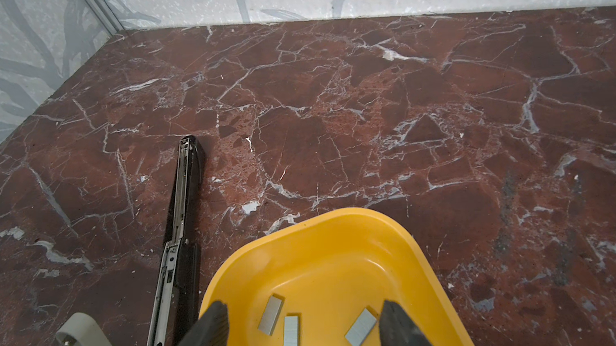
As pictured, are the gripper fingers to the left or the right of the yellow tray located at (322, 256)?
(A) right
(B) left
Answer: B
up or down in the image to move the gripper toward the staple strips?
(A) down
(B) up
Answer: A
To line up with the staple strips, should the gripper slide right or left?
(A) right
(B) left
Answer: B
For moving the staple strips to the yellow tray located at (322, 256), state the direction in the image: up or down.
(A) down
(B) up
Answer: B
